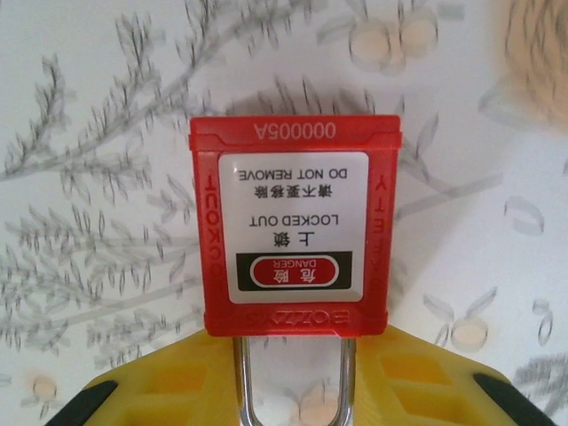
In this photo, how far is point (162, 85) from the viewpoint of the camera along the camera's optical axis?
0.08 m

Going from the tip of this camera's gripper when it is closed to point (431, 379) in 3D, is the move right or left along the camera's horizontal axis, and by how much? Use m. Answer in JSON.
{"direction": "right", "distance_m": 0.027}

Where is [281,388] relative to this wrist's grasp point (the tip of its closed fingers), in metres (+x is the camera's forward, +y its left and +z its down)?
(0.009, 0.003, 0.018)

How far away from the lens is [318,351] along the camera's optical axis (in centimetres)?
9.8

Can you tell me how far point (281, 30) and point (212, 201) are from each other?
1.71 inches

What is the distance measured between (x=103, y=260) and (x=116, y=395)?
4.7cm

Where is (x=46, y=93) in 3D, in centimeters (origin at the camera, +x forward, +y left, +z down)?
(8.7, 6.1, -3.1)

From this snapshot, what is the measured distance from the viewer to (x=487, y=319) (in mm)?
90

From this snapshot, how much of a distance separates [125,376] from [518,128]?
0.324 ft

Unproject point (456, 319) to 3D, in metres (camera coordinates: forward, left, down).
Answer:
(0.091, -0.045, 0.028)

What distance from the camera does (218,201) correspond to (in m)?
0.06

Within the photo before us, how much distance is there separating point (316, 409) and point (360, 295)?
2.20 inches

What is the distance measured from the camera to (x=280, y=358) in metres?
0.10

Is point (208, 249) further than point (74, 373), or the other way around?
point (74, 373)

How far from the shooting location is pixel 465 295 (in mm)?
89

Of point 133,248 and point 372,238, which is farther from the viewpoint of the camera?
point 133,248

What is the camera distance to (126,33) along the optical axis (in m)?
0.08

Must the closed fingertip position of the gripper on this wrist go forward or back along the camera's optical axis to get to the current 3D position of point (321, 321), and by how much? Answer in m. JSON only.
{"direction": "back", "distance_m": 0.024}

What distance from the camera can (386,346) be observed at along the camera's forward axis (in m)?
0.07

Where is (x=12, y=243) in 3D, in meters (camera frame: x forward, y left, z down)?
(0.100, 0.080, 0.009)

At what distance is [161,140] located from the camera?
3.43 inches

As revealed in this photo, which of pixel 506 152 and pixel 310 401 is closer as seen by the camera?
pixel 506 152

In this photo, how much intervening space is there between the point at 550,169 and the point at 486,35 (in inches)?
1.34

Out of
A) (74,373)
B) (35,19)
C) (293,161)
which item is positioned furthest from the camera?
(74,373)

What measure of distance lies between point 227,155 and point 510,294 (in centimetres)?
7.9

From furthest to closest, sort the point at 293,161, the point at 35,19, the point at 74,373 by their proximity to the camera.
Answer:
the point at 74,373
the point at 35,19
the point at 293,161

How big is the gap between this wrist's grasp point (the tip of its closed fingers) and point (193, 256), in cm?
3.5
